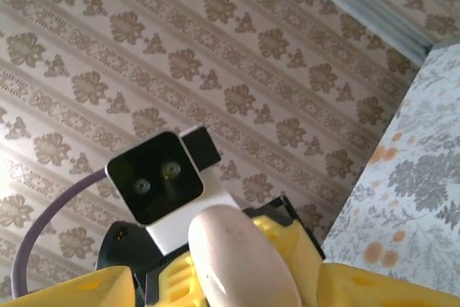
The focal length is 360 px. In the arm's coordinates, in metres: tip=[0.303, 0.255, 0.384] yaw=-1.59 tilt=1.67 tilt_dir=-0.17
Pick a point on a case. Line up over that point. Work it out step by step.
Case: pixel (247, 282)
Going straight down, the gripper lands at: (230, 283)
Error right in the picture: about 0.004 m
Error up in the picture: about -0.001 m
Picture right, in the arm's axes = (cos(yaw), sin(yaw)) = (cos(-1.59), sin(-1.59)) = (-0.019, -1.000)
Picture up, in the arm's axes = (-sin(yaw), cos(yaw)) = (1.000, -0.019)
Move = error right * picture right + error up * picture up = 0.004 * (-0.019, -1.000) + (-0.001) * (1.000, -0.019) = (-0.001, -0.004) m
Goal = tip + move = (0.303, 0.255) + (-0.001, -0.004) = (0.302, 0.251) m
Distance to move = sqrt((-0.001)^2 + (-0.004)^2) = 0.004 m
Lined up before the move (within 0.02 m)? 0.004 < 0.02, so yes
